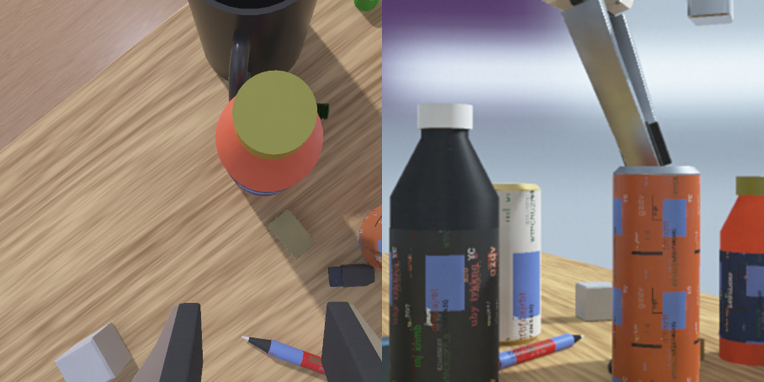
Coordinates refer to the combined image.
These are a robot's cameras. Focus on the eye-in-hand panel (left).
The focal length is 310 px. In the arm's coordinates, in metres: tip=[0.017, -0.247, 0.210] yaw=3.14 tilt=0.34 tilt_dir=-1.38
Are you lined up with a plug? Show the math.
Plug: at (351, 275)
Where the gripper would land: (257, 262)
Gap right in the picture ~ 0.067 m
Gap up in the picture ~ -0.008 m
Picture right, in the arm's axes = (cos(yaw), sin(yaw)) = (cos(3.14), sin(3.14)) = (-1.000, 0.002)
Picture up, in the arm's axes = (-sin(yaw), cos(yaw)) = (-0.002, -1.000)
Move = gap right * picture right + gap up * picture up = 0.067 * (-1.000, 0.002) + (-0.008) * (-0.002, -1.000) = (-0.067, 0.008) m
Target = tip + move = (0.017, -0.247) + (-0.067, 0.008) = (-0.050, -0.239) m
Length of the move = sqrt((-0.067)**2 + 0.008**2) = 0.067 m
Lined up (within 0.02 m)? 0.067 >= 0.02, so no
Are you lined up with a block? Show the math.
Block: at (291, 233)
Where the gripper would land: (257, 262)
Gap right in the picture ~ 0.024 m
Gap up in the picture ~ 0.023 m
Picture right, in the arm's axes = (cos(yaw), sin(yaw)) = (cos(3.14), sin(3.14)) = (-1.000, 0.002)
Picture up, in the arm's axes = (-sin(yaw), cos(yaw)) = (-0.002, -1.000)
Move = gap right * picture right + gap up * picture up = 0.024 * (-1.000, 0.002) + 0.023 * (-0.002, -1.000) = (-0.024, -0.023) m
Target = tip + move = (0.017, -0.247) + (-0.024, -0.023) = (-0.007, -0.270) m
Length of the move = sqrt((-0.024)**2 + (-0.023)**2) = 0.033 m
Lined up (within 0.02 m)? 0.033 >= 0.02, so no
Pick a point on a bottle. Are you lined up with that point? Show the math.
Bottle: at (269, 133)
Where the gripper would land: (257, 262)
Gap right in the picture ~ 0.003 m
Gap up in the picture ~ 0.068 m
Picture right, in the arm's axes = (cos(yaw), sin(yaw)) = (cos(3.14), sin(3.14)) = (-1.000, 0.002)
Picture up, in the arm's axes = (-sin(yaw), cos(yaw)) = (-0.002, -1.000)
Move = gap right * picture right + gap up * picture up = 0.003 * (-1.000, 0.002) + 0.068 * (-0.002, -1.000) = (-0.003, -0.068) m
Target = tip + move = (0.017, -0.247) + (-0.003, -0.068) = (0.014, -0.315) m
Length of the move = sqrt((-0.003)**2 + (-0.068)**2) = 0.068 m
Lined up (within 0.02 m)? 0.068 >= 0.02, so no
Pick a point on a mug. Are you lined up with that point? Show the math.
Mug: at (261, 26)
Where the gripper would land: (257, 262)
Gap right in the picture ~ 0.002 m
Gap up in the picture ~ 0.136 m
Picture right, in the arm's axes = (cos(yaw), sin(yaw)) = (cos(3.14), sin(3.14)) = (-1.000, 0.002)
Picture up, in the arm's axes = (-sin(yaw), cos(yaw)) = (-0.002, -1.000)
Move = gap right * picture right + gap up * picture up = 0.002 * (-1.000, 0.002) + 0.136 * (-0.002, -1.000) = (-0.002, -0.136) m
Target = tip + move = (0.017, -0.247) + (-0.002, -0.136) = (0.015, -0.383) m
Length of the move = sqrt((-0.002)**2 + (-0.136)**2) = 0.136 m
Lined up (within 0.02 m)? 0.136 >= 0.02, so no
